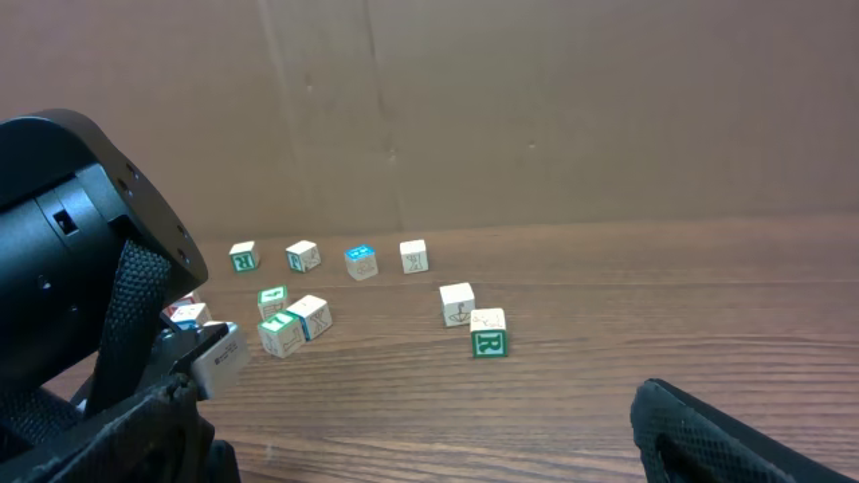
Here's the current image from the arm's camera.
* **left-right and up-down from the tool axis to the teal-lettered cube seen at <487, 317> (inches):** 2.1 right / 5.9 down
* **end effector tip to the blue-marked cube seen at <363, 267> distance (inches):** 17.6
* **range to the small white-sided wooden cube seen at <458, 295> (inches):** 16.5
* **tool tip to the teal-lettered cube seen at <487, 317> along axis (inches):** 9.7
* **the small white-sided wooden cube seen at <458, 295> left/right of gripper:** right
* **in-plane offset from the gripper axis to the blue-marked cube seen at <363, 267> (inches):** 3.1 left / 7.2 down
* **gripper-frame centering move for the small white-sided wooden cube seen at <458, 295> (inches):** 1.2 right / 6.0 down
